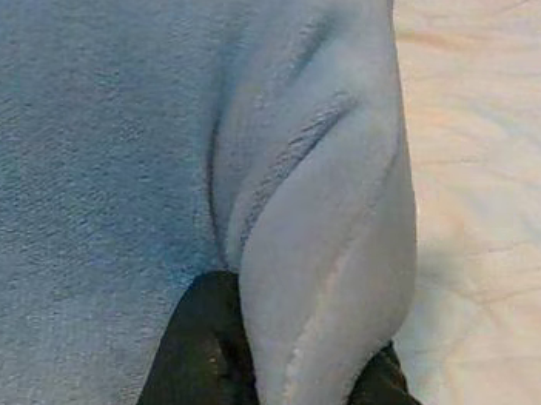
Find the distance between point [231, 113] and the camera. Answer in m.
0.095

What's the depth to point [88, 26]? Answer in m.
0.097

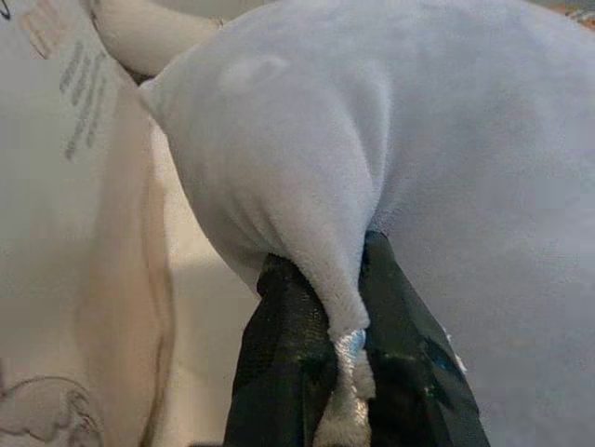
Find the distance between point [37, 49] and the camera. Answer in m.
0.400

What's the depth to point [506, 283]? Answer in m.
0.094

